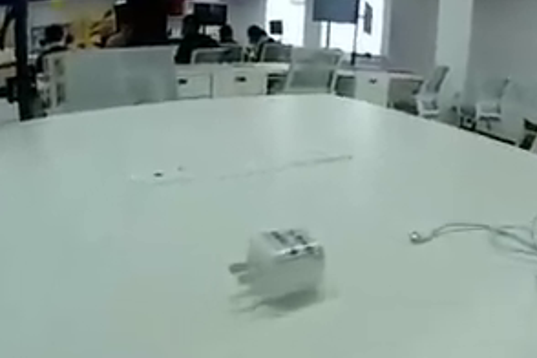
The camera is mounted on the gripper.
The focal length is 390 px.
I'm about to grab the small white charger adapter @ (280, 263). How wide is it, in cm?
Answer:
5.6 centimeters
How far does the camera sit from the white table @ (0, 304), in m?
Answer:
0.204 meters
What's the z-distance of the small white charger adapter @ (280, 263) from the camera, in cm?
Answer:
22.2 centimeters
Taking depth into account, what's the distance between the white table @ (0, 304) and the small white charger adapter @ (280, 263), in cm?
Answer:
19.2 centimeters
